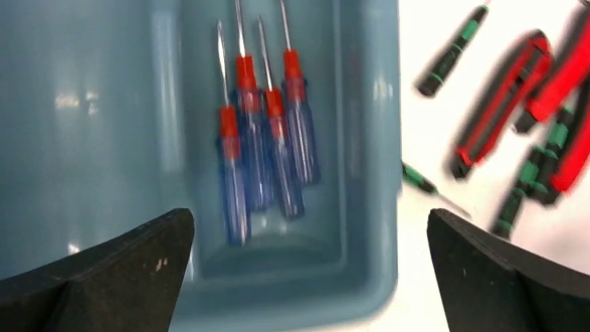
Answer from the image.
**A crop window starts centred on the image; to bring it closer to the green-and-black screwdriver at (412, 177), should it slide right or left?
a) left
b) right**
b

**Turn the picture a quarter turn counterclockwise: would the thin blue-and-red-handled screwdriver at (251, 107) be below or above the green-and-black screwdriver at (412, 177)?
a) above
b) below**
b

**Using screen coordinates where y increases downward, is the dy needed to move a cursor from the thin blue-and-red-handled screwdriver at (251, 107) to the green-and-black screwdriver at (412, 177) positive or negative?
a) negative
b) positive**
b

